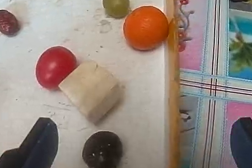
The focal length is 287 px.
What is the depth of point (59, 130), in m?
0.19
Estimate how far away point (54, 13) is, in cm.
26.1
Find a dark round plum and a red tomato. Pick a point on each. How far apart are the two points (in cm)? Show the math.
Dark round plum: at (102, 152), depth: about 15.8 cm
Red tomato: at (55, 68), depth: about 19.2 cm
Offset across the image: about 5.9 cm
Depth offset = 19.2 - 15.8 = 3.4 cm
Distance = sqrt(offset across the image^2 + depth offset^2) = sqrt(5.9^2 + 3.4^2) = 6.8 cm
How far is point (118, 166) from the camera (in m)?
0.17
